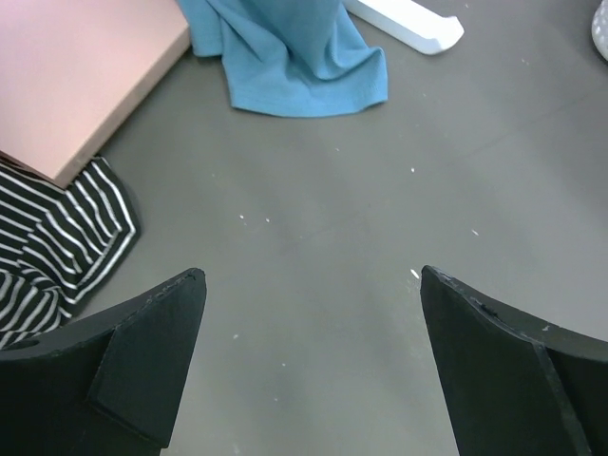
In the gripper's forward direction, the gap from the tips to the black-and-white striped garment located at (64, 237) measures 0.08 metres.
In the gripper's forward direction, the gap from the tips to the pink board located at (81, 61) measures 0.22 metres.
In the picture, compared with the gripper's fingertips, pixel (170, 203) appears higher.
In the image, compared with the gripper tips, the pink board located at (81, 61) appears higher.
